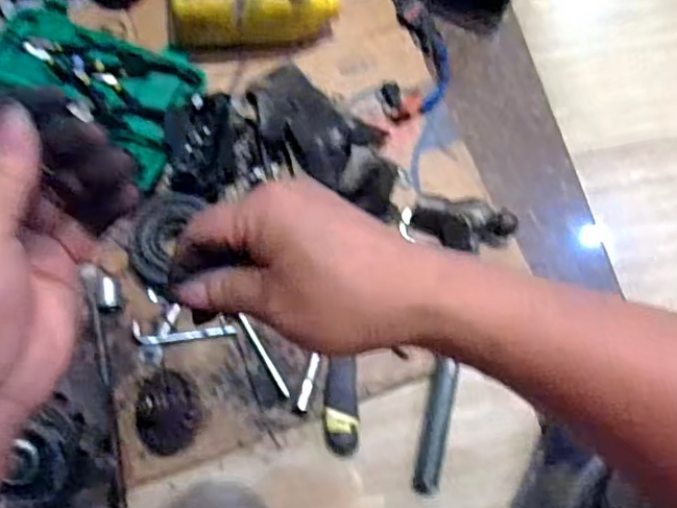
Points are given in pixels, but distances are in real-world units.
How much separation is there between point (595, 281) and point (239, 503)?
1.663 ft

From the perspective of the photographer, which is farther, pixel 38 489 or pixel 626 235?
pixel 626 235

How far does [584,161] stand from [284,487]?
0.568 metres

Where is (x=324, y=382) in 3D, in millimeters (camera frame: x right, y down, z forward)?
(-17, 145, 751)

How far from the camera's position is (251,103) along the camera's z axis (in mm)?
847

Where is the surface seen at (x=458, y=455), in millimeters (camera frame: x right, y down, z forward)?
(129, 217, 731)

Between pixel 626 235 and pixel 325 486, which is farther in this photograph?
pixel 626 235

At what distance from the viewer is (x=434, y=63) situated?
913 millimetres

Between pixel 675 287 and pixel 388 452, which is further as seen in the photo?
pixel 675 287

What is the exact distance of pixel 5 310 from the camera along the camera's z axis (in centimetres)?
22.1

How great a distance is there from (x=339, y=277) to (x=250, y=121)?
0.610m

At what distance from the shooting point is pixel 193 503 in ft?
2.327

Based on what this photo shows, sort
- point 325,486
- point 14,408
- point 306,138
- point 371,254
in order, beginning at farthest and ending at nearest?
point 306,138, point 325,486, point 371,254, point 14,408

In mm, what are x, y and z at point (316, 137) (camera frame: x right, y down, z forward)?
(-28, -148, 812)

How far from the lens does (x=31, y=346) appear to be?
0.230 metres

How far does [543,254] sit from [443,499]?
1.062 feet

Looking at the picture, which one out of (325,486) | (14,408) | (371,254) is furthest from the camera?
(325,486)

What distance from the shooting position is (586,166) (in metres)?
0.888

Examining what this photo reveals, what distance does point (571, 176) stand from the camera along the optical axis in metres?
0.875

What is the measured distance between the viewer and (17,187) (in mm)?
232

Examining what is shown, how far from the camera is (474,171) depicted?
85.3 cm

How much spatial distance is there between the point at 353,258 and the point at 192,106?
0.563 metres

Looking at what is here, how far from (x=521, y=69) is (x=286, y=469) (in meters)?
0.624
